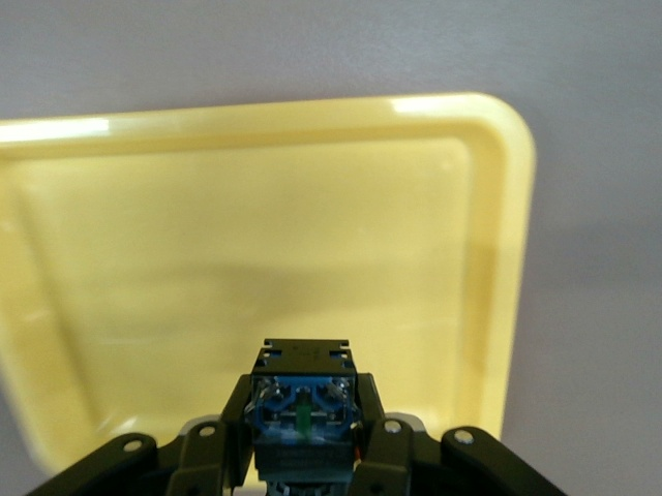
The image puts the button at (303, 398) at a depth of 12.6 centimetres.
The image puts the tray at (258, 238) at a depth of 25.2 centimetres.
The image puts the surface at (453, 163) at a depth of 23.1 centimetres.
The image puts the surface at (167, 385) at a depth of 29.7 centimetres.
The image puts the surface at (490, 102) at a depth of 19.8 centimetres.
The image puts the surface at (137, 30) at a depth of 21.2 centimetres.
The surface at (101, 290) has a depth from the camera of 27.0 centimetres.
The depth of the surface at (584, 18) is 20.2 centimetres.
